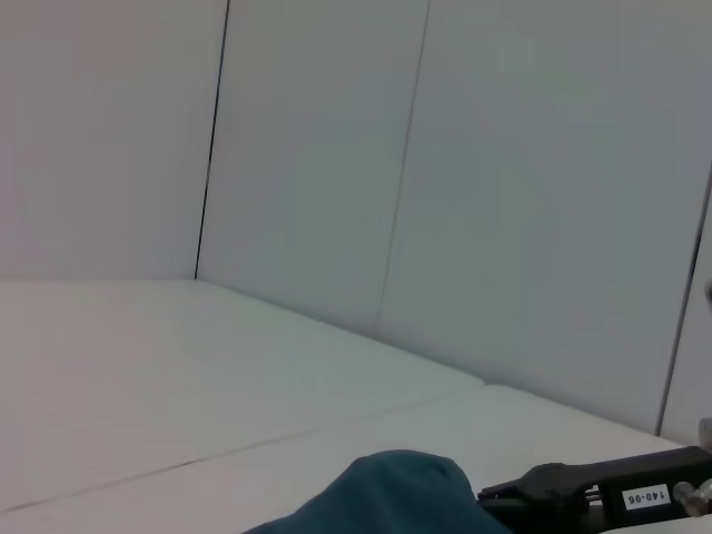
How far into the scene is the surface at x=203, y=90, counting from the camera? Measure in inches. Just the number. 45.0
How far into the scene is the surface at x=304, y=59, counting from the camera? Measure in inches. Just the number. 41.6
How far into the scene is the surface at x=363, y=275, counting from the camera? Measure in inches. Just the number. 38.9
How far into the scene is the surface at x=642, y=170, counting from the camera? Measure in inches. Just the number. 29.7
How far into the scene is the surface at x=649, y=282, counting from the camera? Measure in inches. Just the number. 29.4
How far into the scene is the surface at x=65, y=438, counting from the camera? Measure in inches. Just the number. 18.9
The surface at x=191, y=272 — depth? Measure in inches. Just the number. 46.9
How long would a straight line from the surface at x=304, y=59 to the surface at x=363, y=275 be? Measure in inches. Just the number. 13.9
